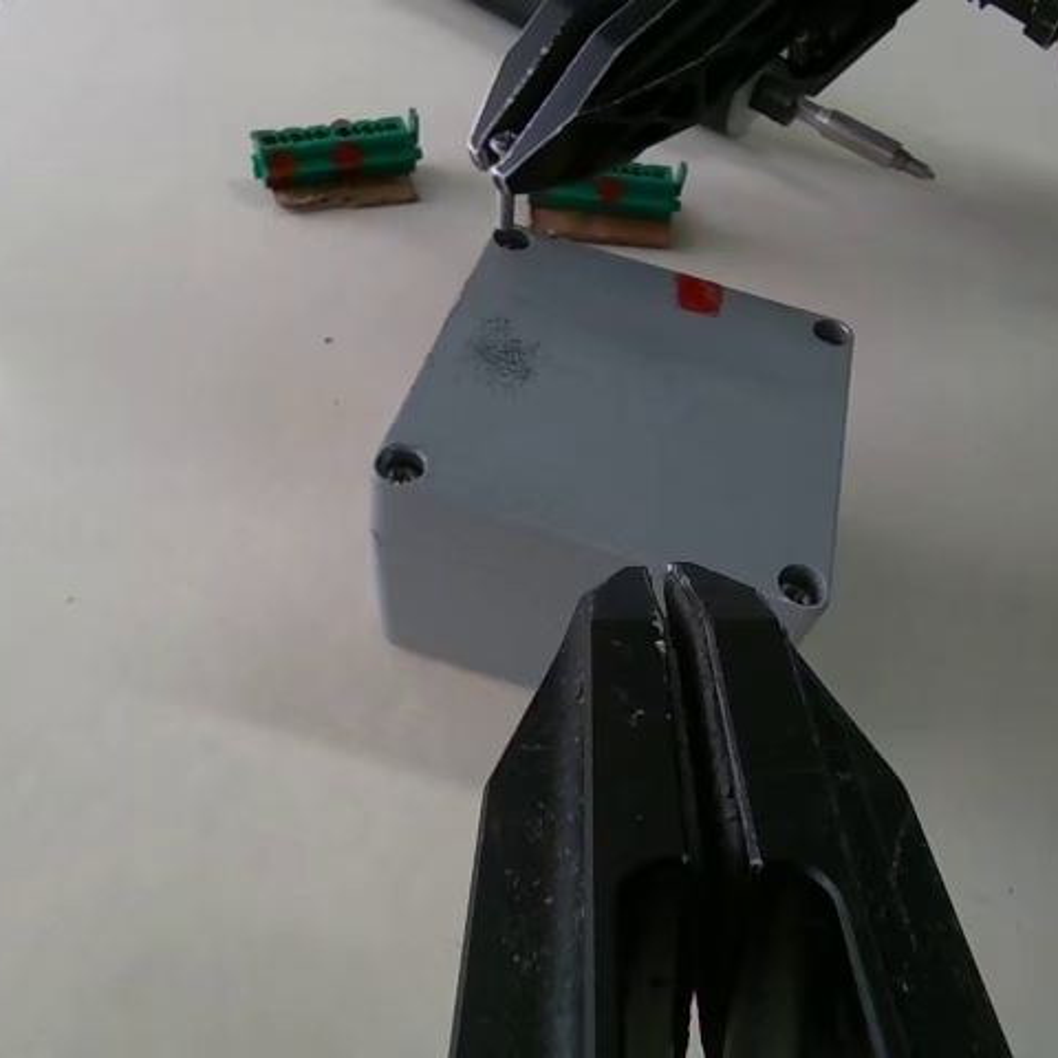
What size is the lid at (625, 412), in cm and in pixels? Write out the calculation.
Real size ≈ 7.6 cm
Opposite edges: (427, 357), (839, 473)
Apparent size = sqrt((839 - 427)^2 + (473 - 357)^2) = 428 px
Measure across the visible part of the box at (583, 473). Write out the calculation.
Real size ≈ 7.7 cm
Opposite edges: (392, 419), (835, 546)
Apparent size = sqrt((835 - 392)^2 + (546 - 419)^2) = 461 px
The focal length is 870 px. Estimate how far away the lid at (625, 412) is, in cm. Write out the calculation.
Distance = focal length * real size / apparent size = 870 * 7.6 / 428 = 15.4 cm
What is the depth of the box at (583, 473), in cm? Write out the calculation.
Distance = focal length * real size / apparent size = 870 * 7.7 / 461 = 14.5 cm
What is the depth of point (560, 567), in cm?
14.5
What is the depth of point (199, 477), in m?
0.201
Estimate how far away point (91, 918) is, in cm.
14.9
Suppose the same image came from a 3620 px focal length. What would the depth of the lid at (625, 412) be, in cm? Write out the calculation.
Distance = focal length * real size / apparent size = 3620 * 7.6 / 428 = 64.3 cm
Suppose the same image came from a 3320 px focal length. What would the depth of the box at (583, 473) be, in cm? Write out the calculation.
Distance = focal length * real size / apparent size = 3320 * 7.7 / 461 = 55.5 cm
